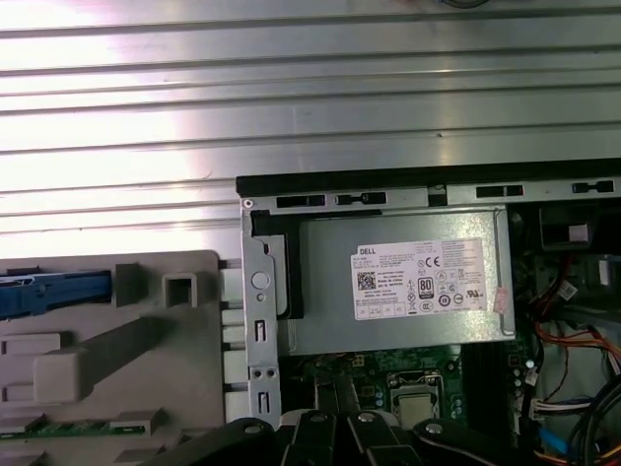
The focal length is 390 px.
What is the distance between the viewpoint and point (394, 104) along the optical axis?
0.39 meters

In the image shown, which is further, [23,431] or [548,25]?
[548,25]

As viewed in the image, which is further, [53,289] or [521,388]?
[521,388]

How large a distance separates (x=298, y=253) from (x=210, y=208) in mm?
195

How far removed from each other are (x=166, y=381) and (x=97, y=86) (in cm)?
29.6

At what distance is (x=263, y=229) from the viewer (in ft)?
0.69

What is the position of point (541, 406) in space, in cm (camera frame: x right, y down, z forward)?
(20.1, 15.1, 33.2)

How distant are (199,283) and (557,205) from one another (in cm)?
27.4

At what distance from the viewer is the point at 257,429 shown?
0.10 m

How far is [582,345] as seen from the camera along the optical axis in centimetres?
32.5

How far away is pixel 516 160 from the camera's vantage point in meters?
0.39

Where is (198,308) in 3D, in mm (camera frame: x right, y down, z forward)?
(-107, 73, 372)

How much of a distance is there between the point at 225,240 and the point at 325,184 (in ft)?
0.63

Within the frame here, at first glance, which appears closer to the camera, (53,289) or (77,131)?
(53,289)

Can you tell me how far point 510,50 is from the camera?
0.39m

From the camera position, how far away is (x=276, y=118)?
386 millimetres

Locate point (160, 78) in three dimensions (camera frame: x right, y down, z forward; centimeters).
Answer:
(-14.9, -15.3, 38.5)

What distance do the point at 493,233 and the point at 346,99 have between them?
0.22 metres

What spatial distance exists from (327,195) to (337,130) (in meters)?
0.19

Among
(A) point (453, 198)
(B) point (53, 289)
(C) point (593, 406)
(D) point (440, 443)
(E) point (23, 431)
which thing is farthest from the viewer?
(E) point (23, 431)

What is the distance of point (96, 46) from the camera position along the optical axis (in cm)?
38.5

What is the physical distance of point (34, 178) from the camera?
379 mm

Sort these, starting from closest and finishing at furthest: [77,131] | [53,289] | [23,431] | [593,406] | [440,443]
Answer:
[440,443], [53,289], [593,406], [23,431], [77,131]
